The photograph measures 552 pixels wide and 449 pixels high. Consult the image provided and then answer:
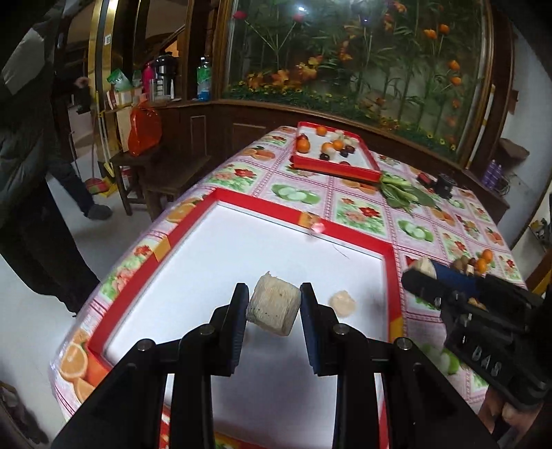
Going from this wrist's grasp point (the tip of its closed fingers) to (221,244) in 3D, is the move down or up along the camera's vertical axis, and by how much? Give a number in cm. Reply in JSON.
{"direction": "up", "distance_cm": 2.2}

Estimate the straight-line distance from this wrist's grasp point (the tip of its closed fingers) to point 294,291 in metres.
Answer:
0.027

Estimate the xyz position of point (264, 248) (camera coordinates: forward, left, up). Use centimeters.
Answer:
(25.7, 1.1, -1.8)

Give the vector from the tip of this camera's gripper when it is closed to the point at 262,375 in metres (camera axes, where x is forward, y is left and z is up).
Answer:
(0.021, 0.009, -0.084)

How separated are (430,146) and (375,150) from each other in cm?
44.4

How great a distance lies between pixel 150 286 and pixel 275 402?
0.547 feet

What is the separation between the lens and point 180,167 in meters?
1.077

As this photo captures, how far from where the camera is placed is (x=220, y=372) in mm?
64

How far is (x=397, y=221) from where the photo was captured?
0.353 m

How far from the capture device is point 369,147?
44.86 inches

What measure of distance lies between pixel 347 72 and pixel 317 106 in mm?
316

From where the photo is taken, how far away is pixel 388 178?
0.452 m

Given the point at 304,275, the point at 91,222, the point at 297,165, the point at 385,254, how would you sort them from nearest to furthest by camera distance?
the point at 304,275 < the point at 385,254 < the point at 297,165 < the point at 91,222

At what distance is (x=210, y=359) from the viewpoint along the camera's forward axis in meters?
0.067

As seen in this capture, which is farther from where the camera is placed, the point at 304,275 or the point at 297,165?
the point at 297,165

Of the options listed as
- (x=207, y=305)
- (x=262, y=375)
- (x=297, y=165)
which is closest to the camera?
(x=262, y=375)

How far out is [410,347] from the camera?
0.060 m

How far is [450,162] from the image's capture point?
3.362 feet

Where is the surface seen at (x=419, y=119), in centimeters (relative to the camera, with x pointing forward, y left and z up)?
(102.6, -97.7, 76.5)

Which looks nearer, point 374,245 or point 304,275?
point 304,275

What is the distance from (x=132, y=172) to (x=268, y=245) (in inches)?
61.14

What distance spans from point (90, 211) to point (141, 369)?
1.935 metres

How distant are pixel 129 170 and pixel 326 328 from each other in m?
1.738

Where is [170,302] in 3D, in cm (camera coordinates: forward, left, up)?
(18.6, 10.2, -6.8)

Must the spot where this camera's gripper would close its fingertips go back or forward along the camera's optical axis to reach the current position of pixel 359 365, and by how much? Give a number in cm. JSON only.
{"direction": "back", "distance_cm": 7.3}

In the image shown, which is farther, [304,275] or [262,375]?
[304,275]

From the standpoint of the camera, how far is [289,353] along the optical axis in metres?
0.169
